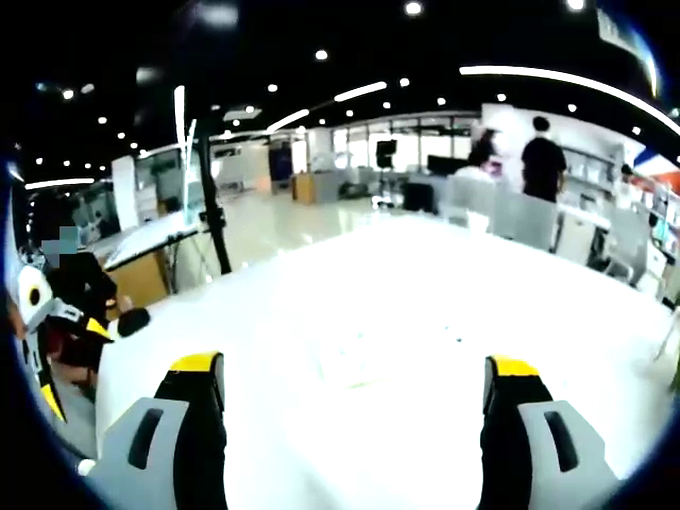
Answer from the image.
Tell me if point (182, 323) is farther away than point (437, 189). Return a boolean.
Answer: False
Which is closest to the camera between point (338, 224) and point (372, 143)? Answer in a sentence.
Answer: For point (338, 224) versus point (372, 143), closer to the camera is point (338, 224).
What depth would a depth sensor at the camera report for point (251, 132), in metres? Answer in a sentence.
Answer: By my estimate, point (251, 132) is 4.91 metres from the camera.
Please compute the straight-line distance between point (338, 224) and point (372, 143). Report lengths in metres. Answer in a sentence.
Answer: From point (338, 224) to point (372, 143) it is 2.85 metres.
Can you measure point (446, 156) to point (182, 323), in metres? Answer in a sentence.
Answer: The direct distance between point (446, 156) and point (182, 323) works out to 5.29 metres.
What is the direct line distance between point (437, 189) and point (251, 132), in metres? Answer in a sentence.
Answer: The actual distance between point (437, 189) and point (251, 132) is close to 4.88 metres.
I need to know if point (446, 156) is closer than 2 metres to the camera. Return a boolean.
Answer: False
